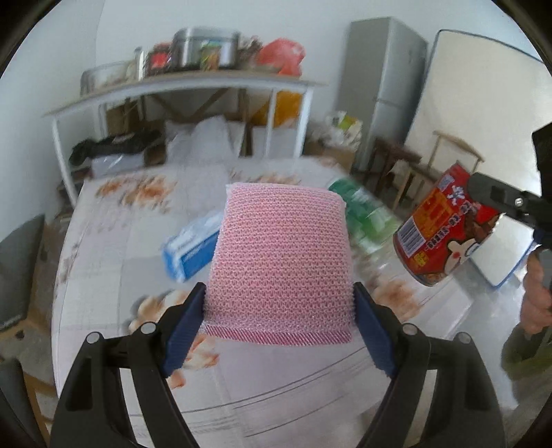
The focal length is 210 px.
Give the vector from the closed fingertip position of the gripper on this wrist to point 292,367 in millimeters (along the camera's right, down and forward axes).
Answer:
(16, 92, 36)

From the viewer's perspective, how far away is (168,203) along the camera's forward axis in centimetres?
34.9

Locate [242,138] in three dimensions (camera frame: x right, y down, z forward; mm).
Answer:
(-217, -609, 1287)

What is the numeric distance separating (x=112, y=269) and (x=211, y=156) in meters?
1.103

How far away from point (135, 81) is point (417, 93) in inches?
86.03

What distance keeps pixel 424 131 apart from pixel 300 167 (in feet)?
5.545

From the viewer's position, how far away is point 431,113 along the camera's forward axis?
1.275 meters

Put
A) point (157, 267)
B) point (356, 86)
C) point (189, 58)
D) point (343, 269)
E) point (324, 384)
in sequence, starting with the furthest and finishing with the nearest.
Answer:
point (356, 86) > point (189, 58) > point (157, 267) > point (324, 384) > point (343, 269)

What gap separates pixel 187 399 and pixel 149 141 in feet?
3.560

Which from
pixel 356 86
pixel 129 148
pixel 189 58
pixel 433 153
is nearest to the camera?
pixel 189 58

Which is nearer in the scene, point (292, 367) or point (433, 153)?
point (292, 367)

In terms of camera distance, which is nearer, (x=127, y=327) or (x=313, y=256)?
(x=313, y=256)

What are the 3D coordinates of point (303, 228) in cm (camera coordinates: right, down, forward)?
(1.7, -0.1, 12.8)

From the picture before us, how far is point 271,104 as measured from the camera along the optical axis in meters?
1.186

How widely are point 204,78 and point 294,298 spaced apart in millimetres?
775

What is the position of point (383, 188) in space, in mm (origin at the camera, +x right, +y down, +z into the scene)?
(959, -377, 1685)

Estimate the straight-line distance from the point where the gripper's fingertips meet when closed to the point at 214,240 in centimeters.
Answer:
13.5

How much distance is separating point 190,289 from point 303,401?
167mm

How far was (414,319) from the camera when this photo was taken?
21.3 cm

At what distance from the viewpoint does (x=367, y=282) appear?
25.8 centimetres

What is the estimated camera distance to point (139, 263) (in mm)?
235

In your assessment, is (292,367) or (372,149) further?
(372,149)

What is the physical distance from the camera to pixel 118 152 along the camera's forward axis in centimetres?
73.4

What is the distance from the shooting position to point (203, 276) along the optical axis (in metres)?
0.238

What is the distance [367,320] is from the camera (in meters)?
0.086

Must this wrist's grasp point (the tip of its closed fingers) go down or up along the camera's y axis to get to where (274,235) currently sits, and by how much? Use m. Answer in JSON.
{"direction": "up", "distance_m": 0.032}

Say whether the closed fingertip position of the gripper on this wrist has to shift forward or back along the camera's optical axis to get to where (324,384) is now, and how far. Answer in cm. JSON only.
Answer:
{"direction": "forward", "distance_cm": 2.3}
